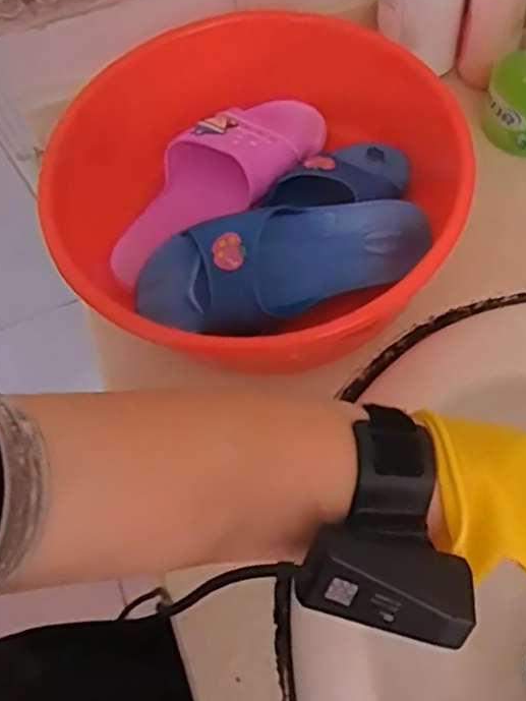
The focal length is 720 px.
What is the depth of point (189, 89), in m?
0.534
